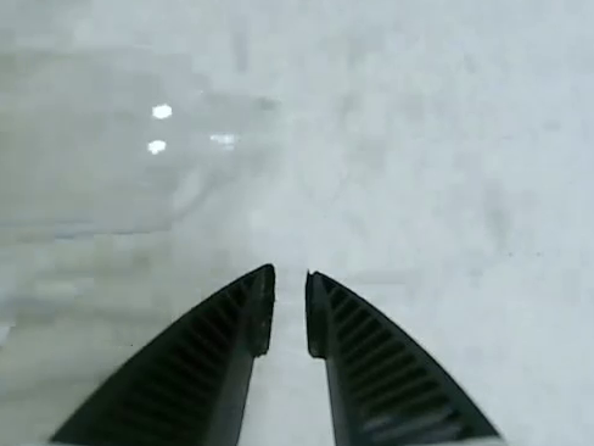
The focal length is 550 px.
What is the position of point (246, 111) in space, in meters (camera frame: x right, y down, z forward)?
(-0.014, -0.032, 0.158)

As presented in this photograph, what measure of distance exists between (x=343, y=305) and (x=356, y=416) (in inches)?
1.34

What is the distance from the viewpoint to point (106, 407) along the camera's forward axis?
9.0 cm

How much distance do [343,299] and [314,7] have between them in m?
0.092

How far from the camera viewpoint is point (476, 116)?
0.168m

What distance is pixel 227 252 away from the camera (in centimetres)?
15.1

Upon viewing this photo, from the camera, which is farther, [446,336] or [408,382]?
[446,336]

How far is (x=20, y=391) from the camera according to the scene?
0.140m

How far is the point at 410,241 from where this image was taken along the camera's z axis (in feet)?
0.520

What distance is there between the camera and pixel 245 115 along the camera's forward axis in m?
0.158

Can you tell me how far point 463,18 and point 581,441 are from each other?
5.20 inches

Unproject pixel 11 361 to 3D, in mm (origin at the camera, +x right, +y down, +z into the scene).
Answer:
(-71, 35, 140)

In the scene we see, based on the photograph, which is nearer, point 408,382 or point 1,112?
point 408,382

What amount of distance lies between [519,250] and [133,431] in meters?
0.122

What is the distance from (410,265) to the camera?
0.157 meters

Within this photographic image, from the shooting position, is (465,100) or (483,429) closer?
(483,429)

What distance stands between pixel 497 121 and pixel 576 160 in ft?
0.093

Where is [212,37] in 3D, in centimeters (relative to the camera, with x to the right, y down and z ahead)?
(-2.4, -5.4, 16.1)

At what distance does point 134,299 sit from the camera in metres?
0.147

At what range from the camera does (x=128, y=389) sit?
9.4 centimetres

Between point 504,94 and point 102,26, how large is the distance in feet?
0.396
